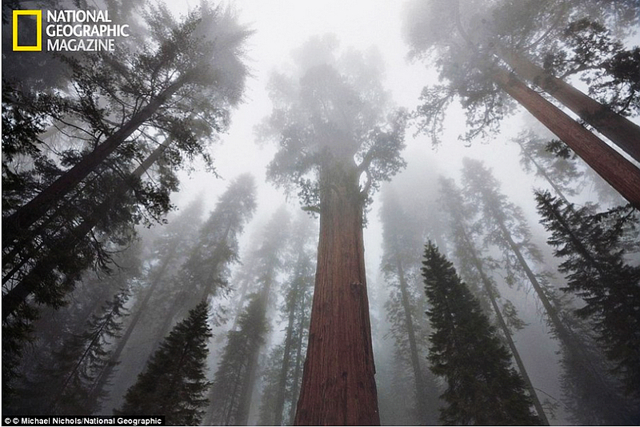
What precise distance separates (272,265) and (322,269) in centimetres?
1686

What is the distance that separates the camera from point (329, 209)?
21.8 feet

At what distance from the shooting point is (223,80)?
435 inches

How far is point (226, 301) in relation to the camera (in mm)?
31422

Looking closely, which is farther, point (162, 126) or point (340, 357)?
point (162, 126)

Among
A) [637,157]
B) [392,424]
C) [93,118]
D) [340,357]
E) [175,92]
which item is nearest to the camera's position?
[340,357]

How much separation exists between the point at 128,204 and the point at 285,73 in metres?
15.6

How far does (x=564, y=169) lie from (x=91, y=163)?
2319cm

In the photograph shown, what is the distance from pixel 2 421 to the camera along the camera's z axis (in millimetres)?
4754

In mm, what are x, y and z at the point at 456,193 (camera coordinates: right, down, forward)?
(10589, -1522, 19078)

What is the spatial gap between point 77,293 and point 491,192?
104 feet

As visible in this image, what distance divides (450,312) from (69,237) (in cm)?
1067

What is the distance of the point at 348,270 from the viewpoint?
5168mm

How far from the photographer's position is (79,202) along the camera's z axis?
6.55 metres

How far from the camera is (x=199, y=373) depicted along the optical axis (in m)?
6.18

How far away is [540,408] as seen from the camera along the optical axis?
36.3 feet

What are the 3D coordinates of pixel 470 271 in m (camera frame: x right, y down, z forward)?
(10.10, 3.91, 16.55)

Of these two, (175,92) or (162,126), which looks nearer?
(162,126)

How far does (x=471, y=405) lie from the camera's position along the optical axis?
644 cm

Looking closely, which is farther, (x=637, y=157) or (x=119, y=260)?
(x=119, y=260)

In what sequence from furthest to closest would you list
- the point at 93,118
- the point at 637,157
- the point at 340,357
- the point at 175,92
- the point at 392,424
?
the point at 392,424 > the point at 175,92 > the point at 637,157 > the point at 93,118 > the point at 340,357

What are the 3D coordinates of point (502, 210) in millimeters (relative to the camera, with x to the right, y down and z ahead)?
(12867, -198, 17375)

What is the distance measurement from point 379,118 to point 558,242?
387 inches
